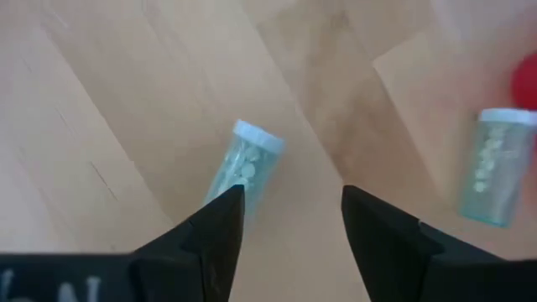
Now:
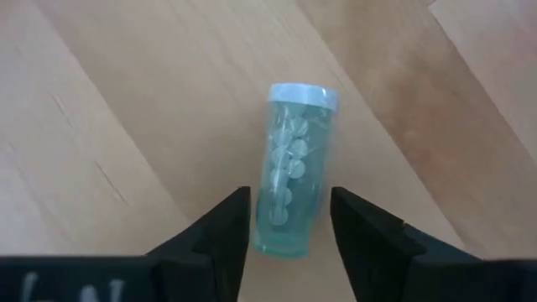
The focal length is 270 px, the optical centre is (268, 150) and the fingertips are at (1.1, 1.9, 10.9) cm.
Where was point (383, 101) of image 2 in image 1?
[328, 132]
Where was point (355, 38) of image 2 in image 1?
[311, 81]
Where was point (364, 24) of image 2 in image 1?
[320, 71]
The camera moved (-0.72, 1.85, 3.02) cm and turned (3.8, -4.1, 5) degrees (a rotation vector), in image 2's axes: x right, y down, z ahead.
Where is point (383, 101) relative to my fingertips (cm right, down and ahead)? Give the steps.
Match in image 1: (328, 132)
Lens distortion: small
Corrected for the turn = (328, 132) rotated by (-3.8, 4.1, -5) degrees = (347, 144)
Shift in y = 144 - 101 = 43 px
Pixels from centre = 144 - 150 = -6 px
Depth = (focal length * move down - pixels from centre * move ahead) / shift = (270 * 1.85 - (-6) * 3.02) / 43 = (499.5 - (-18.12)) / 43 = 517.62 / 43 = 12.0 cm
Right of the camera = (x - centre x) * depth / focal length = (383 - 268) * 12.0 / 270 = 5.1 cm
Down from the camera = (y - centre y) * depth / focal length = (101 - 150) * 12.0 / 270 = -2.2 cm
Offset = (right, down, depth) - fingertips = (5.1, -2.2, 12.0) - (1.1, 1.9, 10.9) = (4.0, -4.1, 1.1) cm
Would the fingertips close on that exact spot? no
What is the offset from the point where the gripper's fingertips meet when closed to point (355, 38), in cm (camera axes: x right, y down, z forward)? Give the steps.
Match in image 1: (311, 81)
Lens distortion: small
Corrected for the turn = (311, 81) rotated by (-3.8, 4.1, -5) degrees = (325, 95)
Shift in y = 95 - 38 = 57 px
Pixels from centre = 95 - 150 = -55 px
Depth = (focal length * move down - pixels from centre * move ahead) / shift = (270 * 1.85 - (-55) * 3.02) / 57 = (499.5 - (-166.1)) / 57 = 665.6 / 57 = 11.7 cm
Right of the camera = (x - centre x) * depth / focal length = (355 - 268) * 11.7 / 270 = 3.8 cm
Down from the camera = (y - centre y) * depth / focal length = (38 - 150) * 11.7 / 270 = -4.9 cm
Offset = (right, down, depth) - fingertips = (3.8, -4.9, 11.7) - (1.1, 1.9, 10.9) = (2.7, -6.8, 0.8) cm
Would the fingertips close on that exact spot? no
